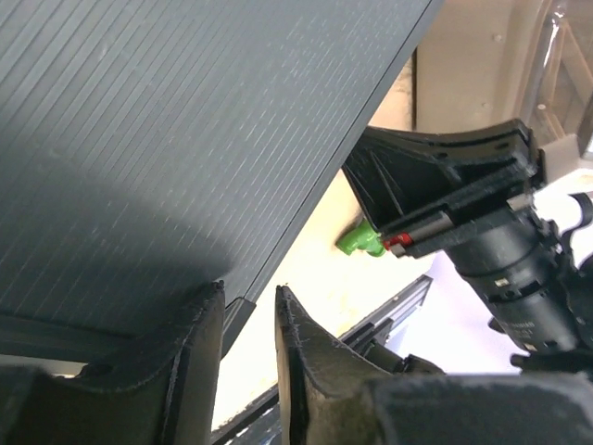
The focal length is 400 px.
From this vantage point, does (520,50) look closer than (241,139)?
No

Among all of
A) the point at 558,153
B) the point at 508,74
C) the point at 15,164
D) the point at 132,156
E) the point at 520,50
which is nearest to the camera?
the point at 15,164

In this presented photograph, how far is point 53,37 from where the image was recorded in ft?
0.240

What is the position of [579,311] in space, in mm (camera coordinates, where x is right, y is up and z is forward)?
(161, -50, 236)

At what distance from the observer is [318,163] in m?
0.164

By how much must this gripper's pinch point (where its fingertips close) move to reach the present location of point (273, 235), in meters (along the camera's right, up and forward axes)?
(0.009, 0.021, 0.013)

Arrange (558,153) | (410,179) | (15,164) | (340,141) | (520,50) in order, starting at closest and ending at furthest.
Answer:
(15,164) → (340,141) → (558,153) → (410,179) → (520,50)

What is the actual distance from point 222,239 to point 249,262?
21 mm

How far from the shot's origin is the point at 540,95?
1.179ft

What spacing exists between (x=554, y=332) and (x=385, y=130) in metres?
0.167

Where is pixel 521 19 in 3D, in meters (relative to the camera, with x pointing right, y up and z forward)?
(0.171, 0.155, 0.316)

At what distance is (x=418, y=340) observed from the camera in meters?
0.979

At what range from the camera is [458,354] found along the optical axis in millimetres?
924

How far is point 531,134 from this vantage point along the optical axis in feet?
0.800

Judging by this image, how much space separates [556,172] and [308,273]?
0.261 m

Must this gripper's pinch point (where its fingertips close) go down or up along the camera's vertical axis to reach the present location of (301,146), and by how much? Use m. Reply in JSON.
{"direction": "up", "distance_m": 0.054}

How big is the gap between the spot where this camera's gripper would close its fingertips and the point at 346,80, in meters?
0.090

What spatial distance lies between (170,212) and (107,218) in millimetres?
19

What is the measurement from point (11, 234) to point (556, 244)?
28.2 cm

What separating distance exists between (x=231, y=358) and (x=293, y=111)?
300mm

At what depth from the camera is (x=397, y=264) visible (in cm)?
68.3

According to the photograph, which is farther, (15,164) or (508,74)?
(508,74)

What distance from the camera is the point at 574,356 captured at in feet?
0.877

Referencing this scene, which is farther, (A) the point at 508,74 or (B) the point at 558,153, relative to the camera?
(A) the point at 508,74

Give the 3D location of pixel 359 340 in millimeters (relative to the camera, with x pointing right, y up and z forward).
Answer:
(103, -196, 669)

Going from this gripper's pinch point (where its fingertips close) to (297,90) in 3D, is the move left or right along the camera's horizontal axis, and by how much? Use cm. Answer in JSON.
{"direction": "right", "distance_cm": 1.9}

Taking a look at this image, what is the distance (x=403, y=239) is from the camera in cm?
26.2
